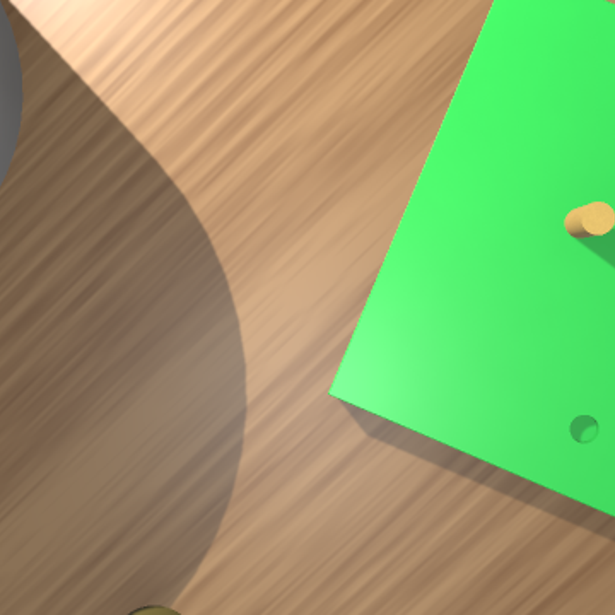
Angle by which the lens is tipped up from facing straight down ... 6°
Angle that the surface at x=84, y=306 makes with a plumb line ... 90°
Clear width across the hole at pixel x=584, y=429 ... 1.3 centimeters
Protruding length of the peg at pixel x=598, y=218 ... 2.9 centimeters
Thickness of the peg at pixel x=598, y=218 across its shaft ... 1.4 centimeters
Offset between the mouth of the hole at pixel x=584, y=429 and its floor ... 0.4 centimeters
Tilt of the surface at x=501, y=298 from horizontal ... 0°
